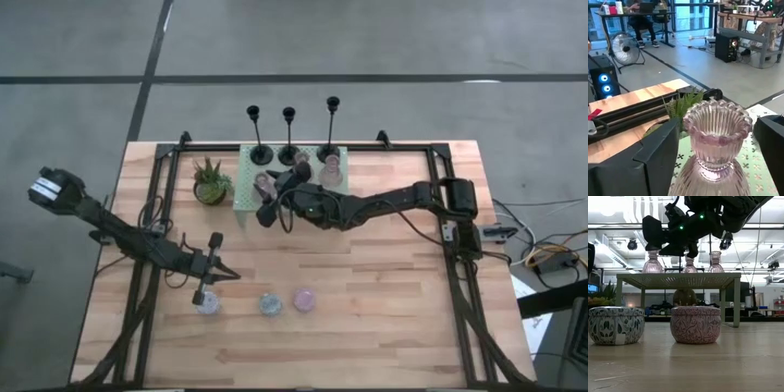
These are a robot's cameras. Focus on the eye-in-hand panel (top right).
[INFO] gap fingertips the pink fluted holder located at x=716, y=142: 20 mm
